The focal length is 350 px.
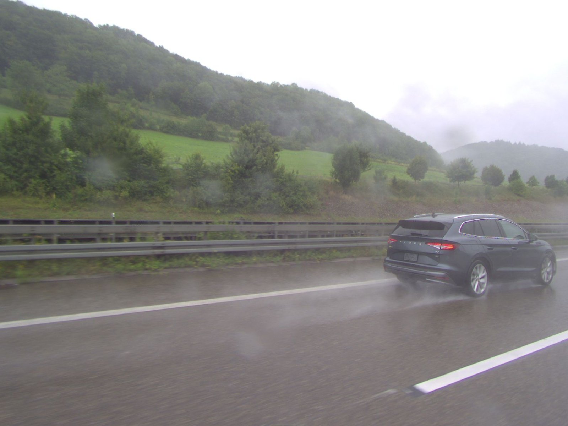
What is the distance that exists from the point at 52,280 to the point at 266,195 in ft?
94.5

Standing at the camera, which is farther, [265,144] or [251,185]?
[265,144]

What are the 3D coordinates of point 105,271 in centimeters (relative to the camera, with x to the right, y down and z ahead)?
(-424, 132, 832)

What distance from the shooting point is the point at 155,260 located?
9039 mm

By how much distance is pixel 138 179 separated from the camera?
31.6 meters

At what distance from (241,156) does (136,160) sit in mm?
10052

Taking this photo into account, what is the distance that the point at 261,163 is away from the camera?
37.4m

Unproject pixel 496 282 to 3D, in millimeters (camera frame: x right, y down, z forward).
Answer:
(4478, 1406, 7319)

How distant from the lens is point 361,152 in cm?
5128

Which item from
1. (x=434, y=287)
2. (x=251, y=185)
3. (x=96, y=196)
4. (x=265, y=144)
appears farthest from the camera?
(x=265, y=144)

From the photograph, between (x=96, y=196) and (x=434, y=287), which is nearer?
(x=434, y=287)

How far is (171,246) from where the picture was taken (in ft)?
30.1

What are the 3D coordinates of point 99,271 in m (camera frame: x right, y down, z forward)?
(-4.37, 1.33, 8.33)

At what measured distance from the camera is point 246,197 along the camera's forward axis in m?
36.3

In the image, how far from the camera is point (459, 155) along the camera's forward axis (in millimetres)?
70137

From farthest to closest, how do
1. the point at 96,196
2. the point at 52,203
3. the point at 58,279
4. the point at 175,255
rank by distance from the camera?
the point at 96,196 > the point at 52,203 > the point at 175,255 > the point at 58,279

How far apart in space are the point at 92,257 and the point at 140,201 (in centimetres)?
2371

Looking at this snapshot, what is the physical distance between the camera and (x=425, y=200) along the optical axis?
56856 millimetres

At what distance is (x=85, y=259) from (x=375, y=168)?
46666mm

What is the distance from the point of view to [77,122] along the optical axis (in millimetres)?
30871

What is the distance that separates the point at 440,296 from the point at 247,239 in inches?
219

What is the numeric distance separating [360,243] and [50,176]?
30.7 m

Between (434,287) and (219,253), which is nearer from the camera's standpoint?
(434,287)
